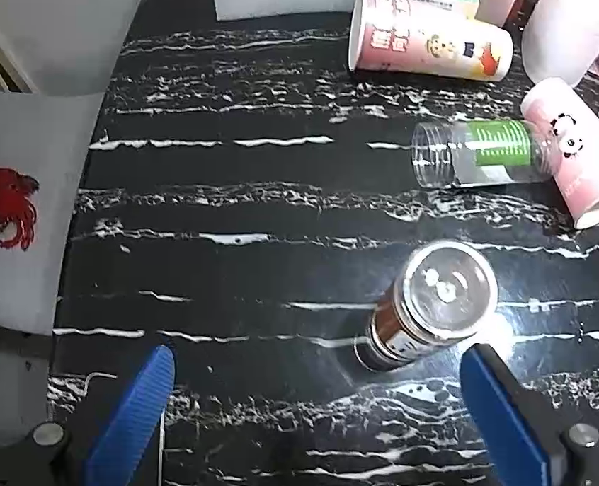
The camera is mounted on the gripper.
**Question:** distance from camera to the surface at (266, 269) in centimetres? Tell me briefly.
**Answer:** I'd estimate 36 centimeters.

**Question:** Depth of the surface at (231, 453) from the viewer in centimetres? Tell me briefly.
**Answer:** It's about 31 centimeters away.

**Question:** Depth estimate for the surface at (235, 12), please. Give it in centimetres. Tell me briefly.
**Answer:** It's roughly 46 centimeters from the lens.

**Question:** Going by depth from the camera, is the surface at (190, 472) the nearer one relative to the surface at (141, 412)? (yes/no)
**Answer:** no

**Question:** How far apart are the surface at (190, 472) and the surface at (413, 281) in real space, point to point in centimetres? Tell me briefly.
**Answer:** Best guess: 23 centimeters.

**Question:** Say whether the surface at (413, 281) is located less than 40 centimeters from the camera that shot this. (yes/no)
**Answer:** yes

